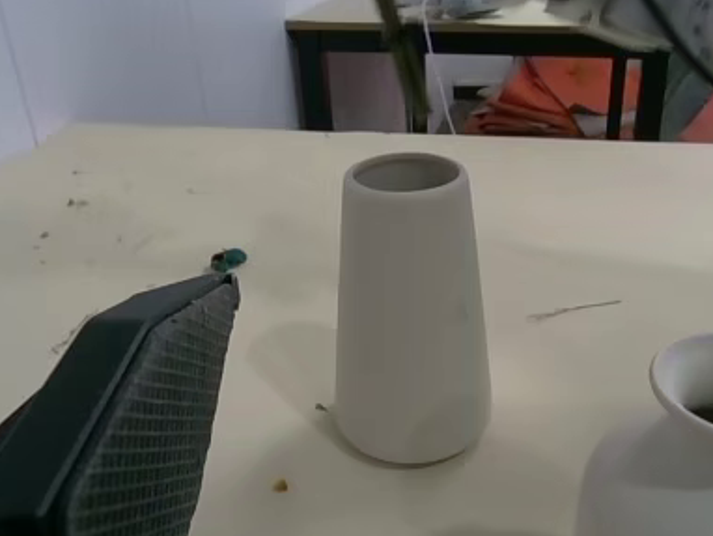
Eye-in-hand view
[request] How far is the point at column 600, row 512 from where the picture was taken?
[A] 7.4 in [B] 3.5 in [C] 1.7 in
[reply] [A]
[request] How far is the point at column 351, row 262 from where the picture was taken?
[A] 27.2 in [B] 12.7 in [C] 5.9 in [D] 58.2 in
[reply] [B]
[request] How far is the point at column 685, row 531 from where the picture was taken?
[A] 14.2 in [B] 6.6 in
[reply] [B]
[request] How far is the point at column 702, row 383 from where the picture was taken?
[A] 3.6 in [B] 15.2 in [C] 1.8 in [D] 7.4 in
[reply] [D]
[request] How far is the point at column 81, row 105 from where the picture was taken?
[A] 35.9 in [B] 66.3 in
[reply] [A]
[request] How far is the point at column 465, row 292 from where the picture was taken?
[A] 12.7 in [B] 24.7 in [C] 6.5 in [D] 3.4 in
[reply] [A]
